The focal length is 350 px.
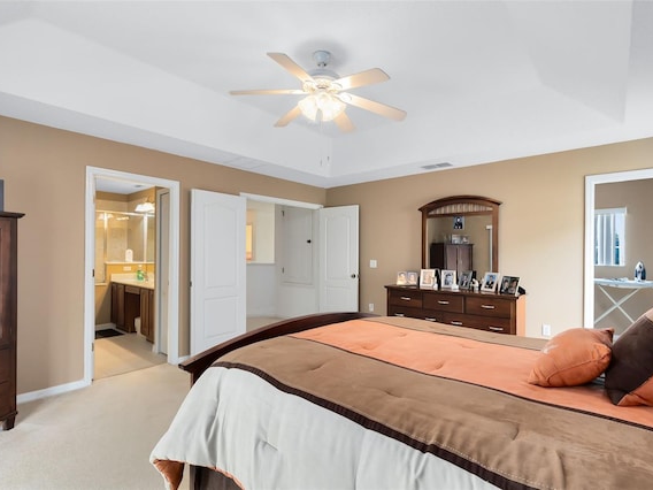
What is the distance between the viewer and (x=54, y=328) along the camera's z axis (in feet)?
10.5

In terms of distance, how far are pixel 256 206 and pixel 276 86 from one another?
13.7ft

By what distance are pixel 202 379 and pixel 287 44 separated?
2.42 meters

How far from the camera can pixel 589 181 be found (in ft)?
11.7

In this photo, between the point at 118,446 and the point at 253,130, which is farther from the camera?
the point at 253,130

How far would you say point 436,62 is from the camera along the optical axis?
2958 mm

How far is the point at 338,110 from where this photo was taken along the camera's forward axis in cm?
263

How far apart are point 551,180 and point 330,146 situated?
279 centimetres

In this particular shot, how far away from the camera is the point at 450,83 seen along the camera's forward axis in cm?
334

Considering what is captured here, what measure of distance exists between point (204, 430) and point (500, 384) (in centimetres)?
119

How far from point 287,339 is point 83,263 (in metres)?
2.57

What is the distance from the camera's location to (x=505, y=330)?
3650 mm

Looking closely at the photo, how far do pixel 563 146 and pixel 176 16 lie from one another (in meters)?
3.70

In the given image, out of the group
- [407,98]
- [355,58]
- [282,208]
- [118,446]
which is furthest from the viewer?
[282,208]

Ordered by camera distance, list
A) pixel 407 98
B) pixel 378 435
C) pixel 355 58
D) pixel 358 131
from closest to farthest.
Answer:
1. pixel 378 435
2. pixel 355 58
3. pixel 407 98
4. pixel 358 131

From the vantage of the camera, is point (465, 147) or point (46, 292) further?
point (465, 147)

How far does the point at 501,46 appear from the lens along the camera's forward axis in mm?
2698

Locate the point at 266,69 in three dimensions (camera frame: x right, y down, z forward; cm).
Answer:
(-52, -153, 310)

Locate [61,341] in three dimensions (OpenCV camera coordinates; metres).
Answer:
(-2.37, 0.86, 3.23)

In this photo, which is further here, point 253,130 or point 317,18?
point 253,130

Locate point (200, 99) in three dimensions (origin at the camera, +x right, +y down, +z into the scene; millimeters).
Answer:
(-1260, -1460, 3589)

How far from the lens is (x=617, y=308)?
4759 millimetres

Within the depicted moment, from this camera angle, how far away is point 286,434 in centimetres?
121
